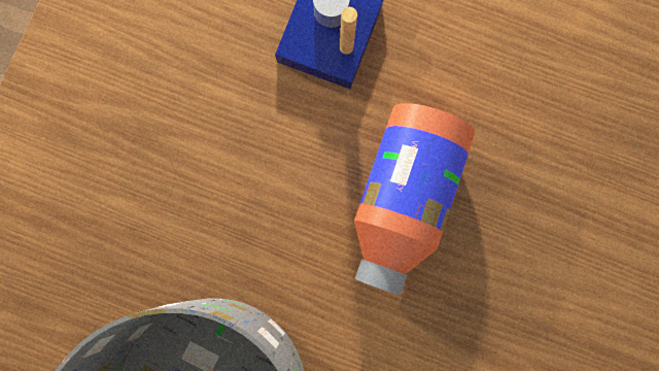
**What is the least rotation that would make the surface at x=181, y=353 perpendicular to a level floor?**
90°

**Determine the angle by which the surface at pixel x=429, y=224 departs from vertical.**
55°

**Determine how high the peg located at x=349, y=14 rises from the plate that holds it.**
5.4 centimetres

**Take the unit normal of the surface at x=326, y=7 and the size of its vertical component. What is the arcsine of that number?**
90°

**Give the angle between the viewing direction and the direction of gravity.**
6°

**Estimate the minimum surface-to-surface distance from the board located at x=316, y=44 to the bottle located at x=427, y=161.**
3.4 centimetres

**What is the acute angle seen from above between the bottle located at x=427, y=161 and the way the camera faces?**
19°

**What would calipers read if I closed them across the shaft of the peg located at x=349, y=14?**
0.9 centimetres

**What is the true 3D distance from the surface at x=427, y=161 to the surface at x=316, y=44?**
11.5 centimetres

